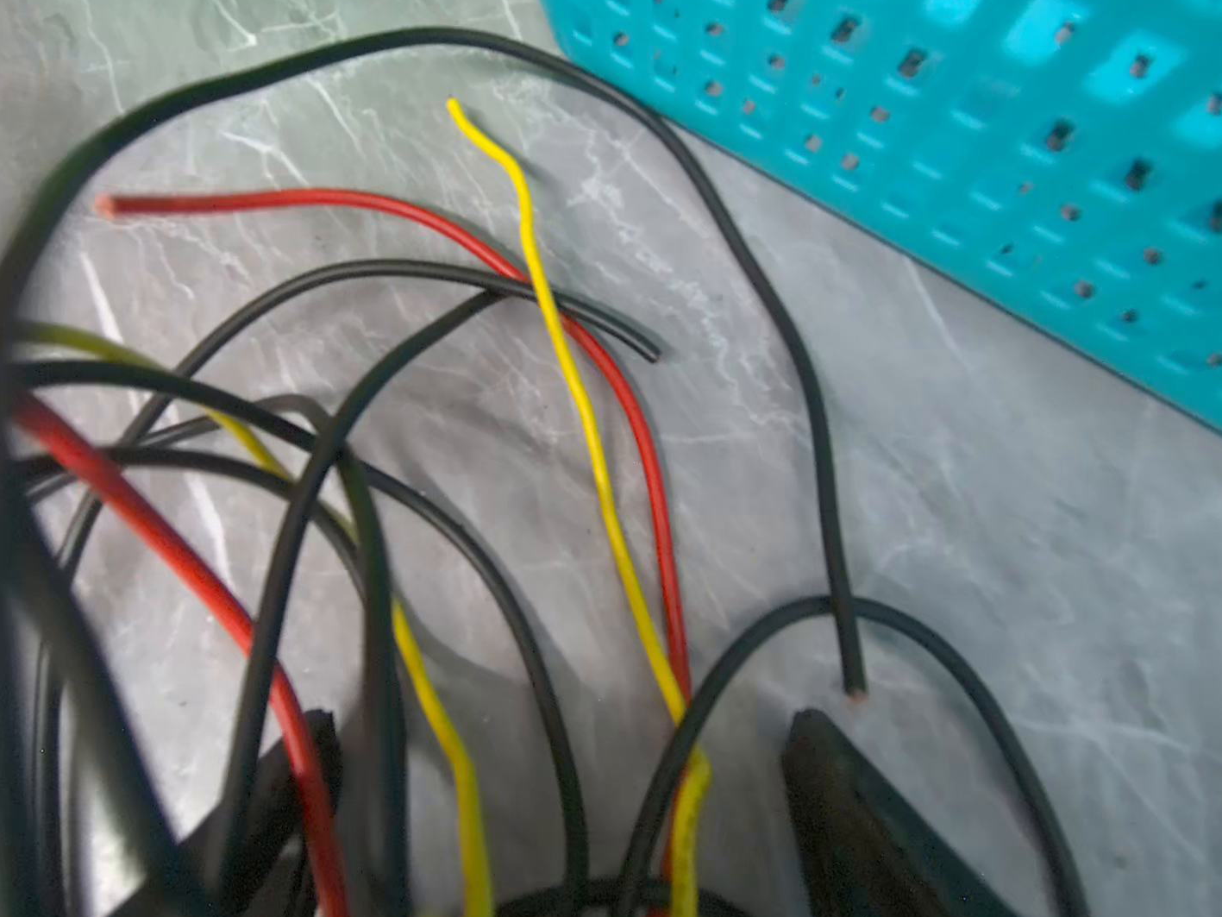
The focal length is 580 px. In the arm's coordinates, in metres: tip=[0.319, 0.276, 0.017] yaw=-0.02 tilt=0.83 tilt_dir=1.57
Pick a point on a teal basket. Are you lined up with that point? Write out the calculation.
Teal basket: at (1106, 107)
Spot straight below the gripper: (578, 741)
Gap right in the image ≈ 0.069 m
Gap up in the image ≈ 0.075 m
Image right, in the arm's axes = (cos(yaw), sin(yaw)) = (cos(-0.02), sin(-0.02)) = (1.000, -0.020)
Image up, in the arm's axes = (-sin(yaw), cos(yaw)) = (0.020, 1.000)
Move = gap right × image right + gap up × image up = 0.069 × (1.000, -0.020) + 0.075 × (0.020, 1.000) = (0.071, 0.074) m
New position = tip + move = (0.319, 0.276) + (0.071, 0.074) = (0.390, 0.350) m
Distance to move = √(0.071² + 0.074²) = 0.103 m
Lined up (within 0.02 m)? 0.103 ≥ 0.02, so no
